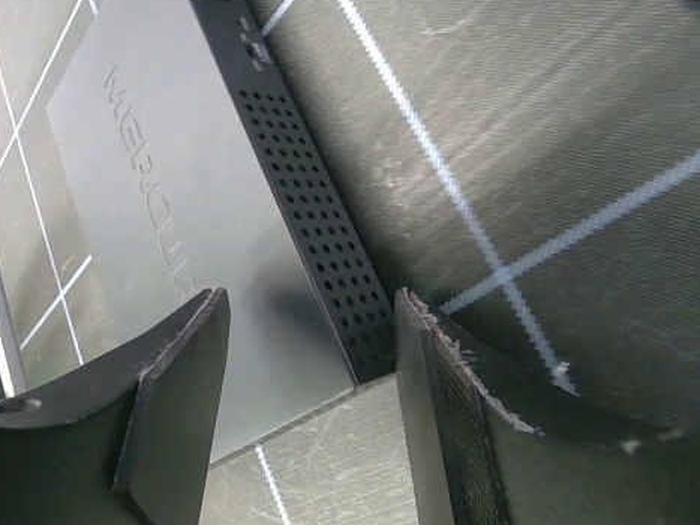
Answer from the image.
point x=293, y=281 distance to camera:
6 inches
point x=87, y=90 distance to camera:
8 inches
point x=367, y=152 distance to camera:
6 inches
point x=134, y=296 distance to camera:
8 inches
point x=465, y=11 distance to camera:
5 inches
